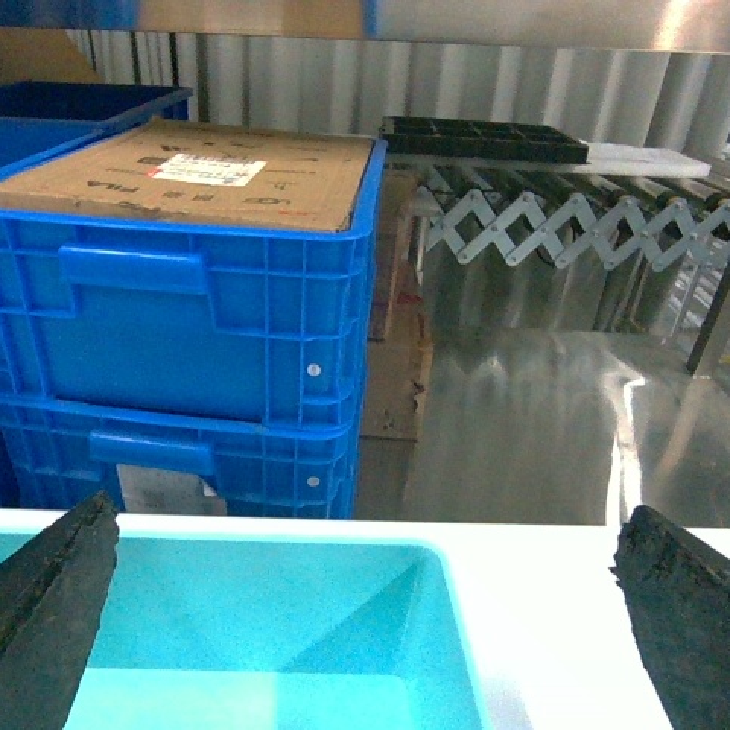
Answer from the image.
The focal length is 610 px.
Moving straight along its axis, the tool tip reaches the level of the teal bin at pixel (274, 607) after 0.143 m.
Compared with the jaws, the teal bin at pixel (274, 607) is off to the left.
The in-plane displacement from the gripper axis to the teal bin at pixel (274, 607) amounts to 0.032 m to the left and 0.197 m down.
